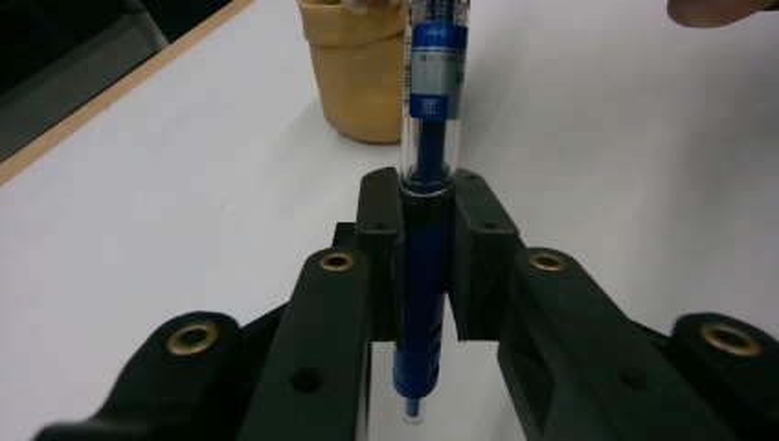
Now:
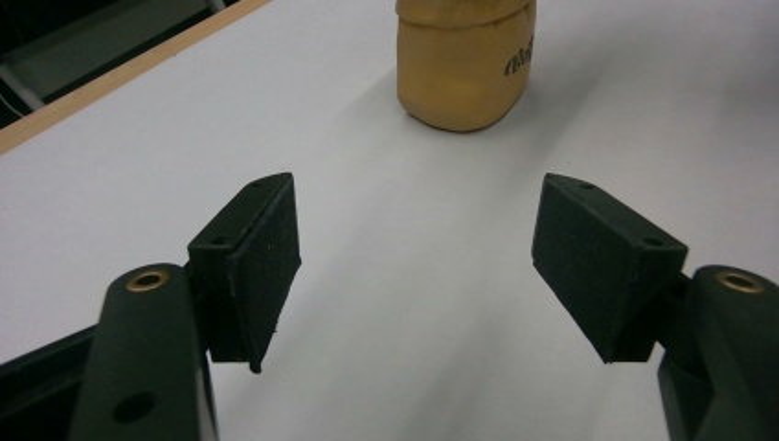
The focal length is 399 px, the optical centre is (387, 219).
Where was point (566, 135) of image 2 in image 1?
[489, 130]
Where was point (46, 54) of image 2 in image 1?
out of view
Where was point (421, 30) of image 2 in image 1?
[331, 51]
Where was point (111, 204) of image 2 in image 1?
[51, 268]
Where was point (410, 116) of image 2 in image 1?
[342, 135]
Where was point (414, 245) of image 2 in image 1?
hidden
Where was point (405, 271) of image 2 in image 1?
hidden
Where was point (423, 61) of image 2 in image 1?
[339, 81]
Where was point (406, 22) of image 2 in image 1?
[317, 46]
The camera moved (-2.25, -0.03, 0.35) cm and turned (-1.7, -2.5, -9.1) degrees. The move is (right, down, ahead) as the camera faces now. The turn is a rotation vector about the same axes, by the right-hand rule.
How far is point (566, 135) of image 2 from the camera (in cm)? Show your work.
Same point in image 1: (489, 130)
Lens distortion: small
Without the rotation = (489, 130) rotated by (1.7, 2.5, 9.1) degrees = (523, 135)
Parallax in x = 523 − 566 = -43 px
Pixels from centre = 523 − 387 = 136 px
Depth = (focal length × move right − pixels from centre × move ahead) / parallax = (399 × (-2.25) − 136 × 0.35) / (-43) = (-897.75 − 47.6) / (-43) = -945.35 / (-43) = 22.0 cm
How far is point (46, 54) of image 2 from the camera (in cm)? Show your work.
Same point in image 1: out of view, so can't triangulate
Depth by eye ≈ 130.8 cm
